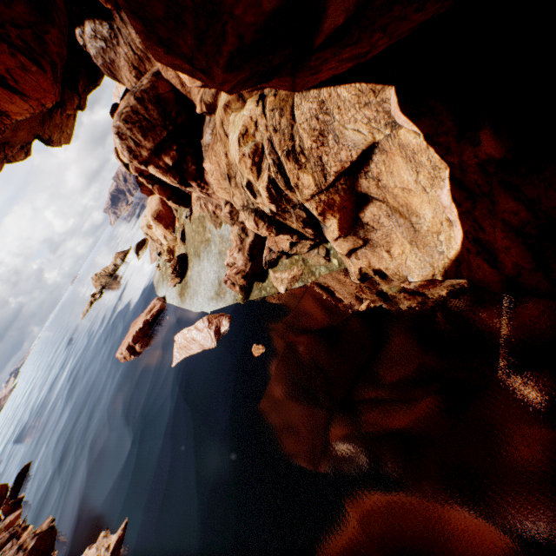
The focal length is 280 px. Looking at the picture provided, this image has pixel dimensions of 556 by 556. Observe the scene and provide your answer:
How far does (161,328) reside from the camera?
15781 millimetres

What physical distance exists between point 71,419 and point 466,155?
28133 mm

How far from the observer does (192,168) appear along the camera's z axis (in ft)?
27.1

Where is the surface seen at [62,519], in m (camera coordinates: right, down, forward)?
(-10.33, 11.54, 13.30)

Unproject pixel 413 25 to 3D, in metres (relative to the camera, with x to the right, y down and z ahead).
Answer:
(1.36, -2.53, 2.79)

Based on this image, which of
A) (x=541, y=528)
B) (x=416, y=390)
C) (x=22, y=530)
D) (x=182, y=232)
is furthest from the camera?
(x=22, y=530)

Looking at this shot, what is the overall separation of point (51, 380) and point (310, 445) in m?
51.6

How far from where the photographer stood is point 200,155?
8.23m

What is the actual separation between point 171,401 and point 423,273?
32.7 ft

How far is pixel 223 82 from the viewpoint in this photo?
2059 millimetres

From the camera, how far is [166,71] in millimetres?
7027

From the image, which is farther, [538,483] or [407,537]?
[407,537]

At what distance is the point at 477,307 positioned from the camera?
4531mm

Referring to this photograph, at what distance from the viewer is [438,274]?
5.19m

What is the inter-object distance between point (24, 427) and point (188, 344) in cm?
4578

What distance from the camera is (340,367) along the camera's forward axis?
5.90 meters

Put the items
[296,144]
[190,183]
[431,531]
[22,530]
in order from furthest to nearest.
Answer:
[22,530], [190,183], [296,144], [431,531]

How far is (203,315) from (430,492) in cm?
1003

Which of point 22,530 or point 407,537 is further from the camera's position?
point 22,530

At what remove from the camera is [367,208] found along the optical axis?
17.9 feet

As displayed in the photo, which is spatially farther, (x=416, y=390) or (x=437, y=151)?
(x=416, y=390)

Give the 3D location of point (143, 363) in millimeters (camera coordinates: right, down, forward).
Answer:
(-7318, 4665, 15156)

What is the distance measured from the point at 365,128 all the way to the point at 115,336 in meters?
25.3
